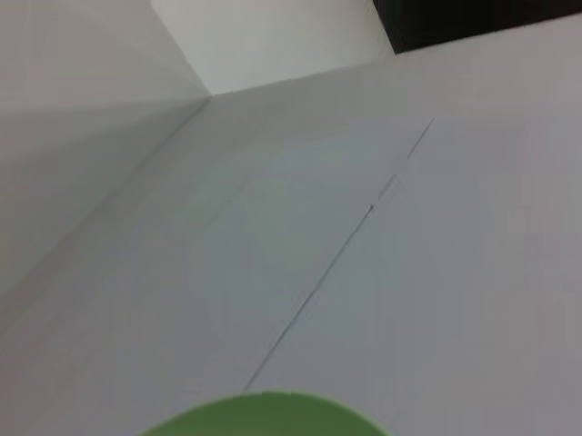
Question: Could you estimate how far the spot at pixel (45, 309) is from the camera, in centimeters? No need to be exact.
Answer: 113 cm.

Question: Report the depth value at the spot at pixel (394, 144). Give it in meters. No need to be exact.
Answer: 0.97 m.

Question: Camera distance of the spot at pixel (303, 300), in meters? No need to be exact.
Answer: 0.76 m.

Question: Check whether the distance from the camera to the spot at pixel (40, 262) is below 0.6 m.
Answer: No.

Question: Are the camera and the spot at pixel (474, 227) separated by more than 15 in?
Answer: Yes.

